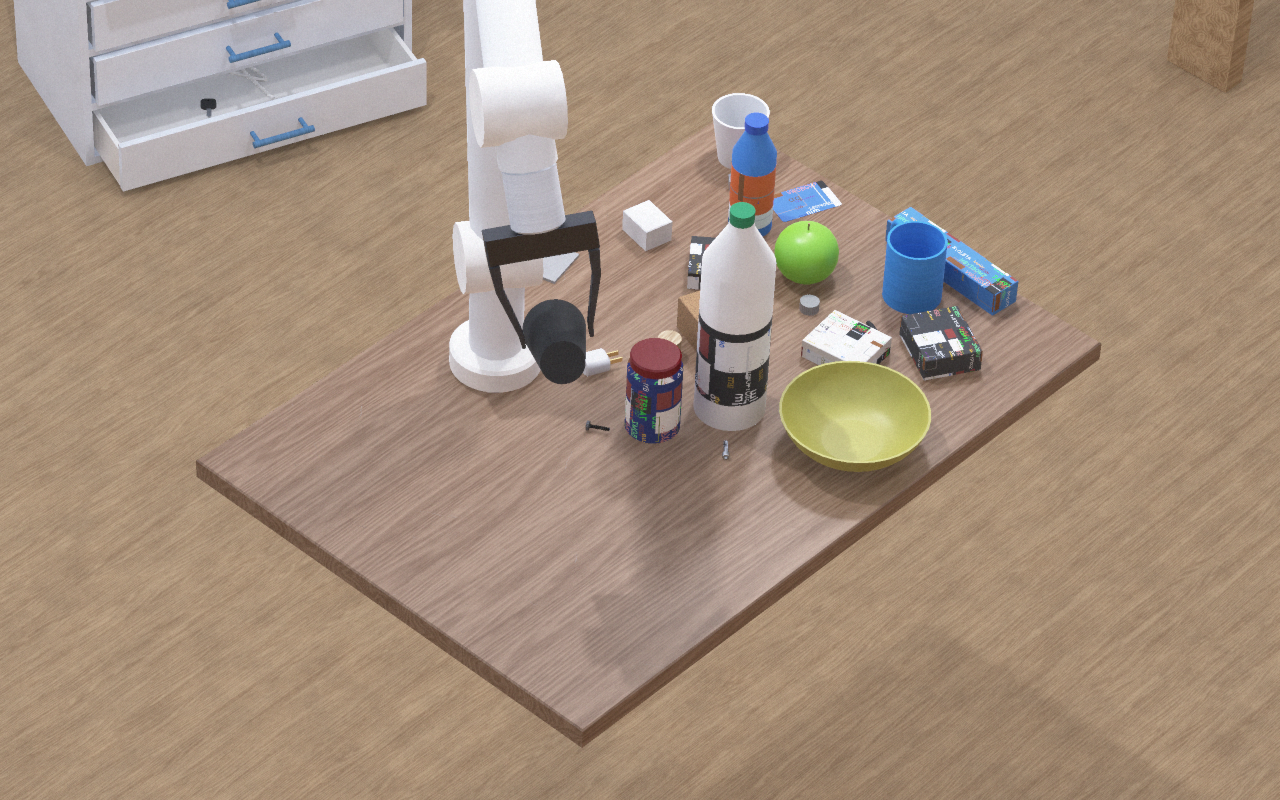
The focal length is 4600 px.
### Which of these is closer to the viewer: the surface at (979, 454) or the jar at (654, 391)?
The jar at (654, 391).

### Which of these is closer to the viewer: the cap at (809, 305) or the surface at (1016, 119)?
The cap at (809, 305).

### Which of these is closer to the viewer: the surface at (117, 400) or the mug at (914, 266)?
The mug at (914, 266).

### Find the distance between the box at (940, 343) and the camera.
5.66 m.

